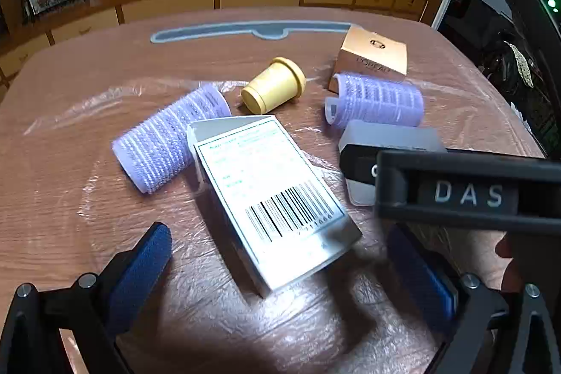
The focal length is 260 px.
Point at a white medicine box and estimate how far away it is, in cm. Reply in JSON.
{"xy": [274, 193], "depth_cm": 10.9}
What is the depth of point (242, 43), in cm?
25.5
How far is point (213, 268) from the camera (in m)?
0.127
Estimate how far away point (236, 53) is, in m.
0.242
